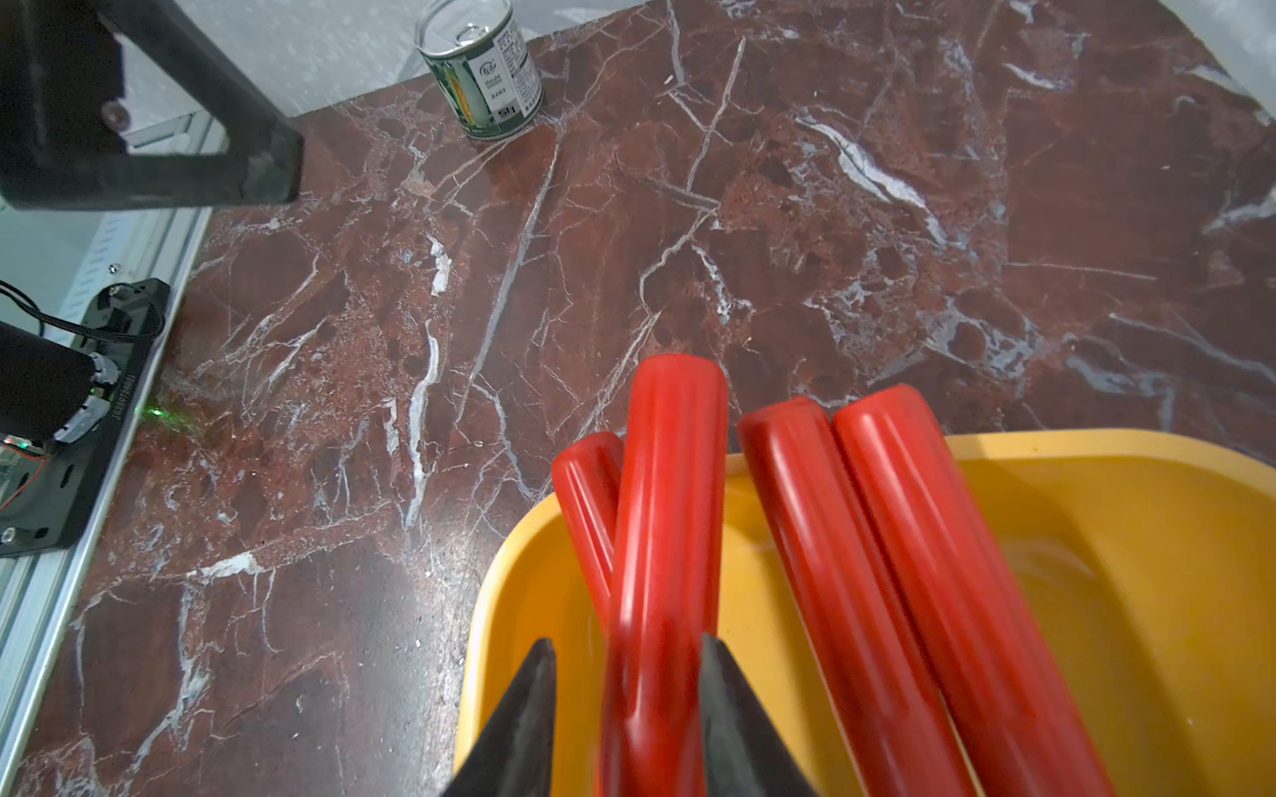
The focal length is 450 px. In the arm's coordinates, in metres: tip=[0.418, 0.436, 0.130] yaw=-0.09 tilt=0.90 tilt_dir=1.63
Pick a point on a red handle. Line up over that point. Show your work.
Red handle: pixel (1017, 718)
Going straight down, the gripper lands at: (626, 657)
Error right in the picture ≈ 0.084 m
Error up in the picture ≈ -0.011 m
Picture right, in the arm's axes = (cos(yaw), sin(yaw)) = (cos(-0.09), sin(-0.09)) = (0.996, -0.090)
Picture up, in the arm's axes = (-sin(yaw), cos(yaw)) = (0.090, 0.996)
Move = error right × picture right + error up × picture up = 0.084 × (0.996, -0.090) + (-0.011) × (0.090, 0.996) = (0.083, -0.019) m
New position = tip + move = (0.418, 0.436) + (0.083, -0.019) = (0.501, 0.417) m
Length of the move = √(0.083² + (-0.019)²) = 0.085 m
Lined up already (within 0.02 m)? 0.085 ≥ 0.02, so no
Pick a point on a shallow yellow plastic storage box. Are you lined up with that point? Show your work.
Shallow yellow plastic storage box: pixel (1132, 521)
Going straight down, the gripper lands at: (626, 657)
Error right in the picture ≈ 0.153 m
Error up in the picture ≈ 0.035 m
Picture right, in the arm's axes = (cos(yaw), sin(yaw)) = (cos(-0.09), sin(-0.09)) = (0.996, -0.090)
Picture up, in the arm's axes = (-sin(yaw), cos(yaw)) = (0.090, 0.996)
Move = error right × picture right + error up × picture up = 0.153 × (0.996, -0.090) + 0.035 × (0.090, 0.996) = (0.156, 0.021) m
New position = tip + move = (0.418, 0.436) + (0.156, 0.021) = (0.574, 0.457) m
Length of the move = √(0.156² + 0.021²) = 0.157 m
Lined up (within 0.02 m)? 0.157 ≥ 0.02, so no
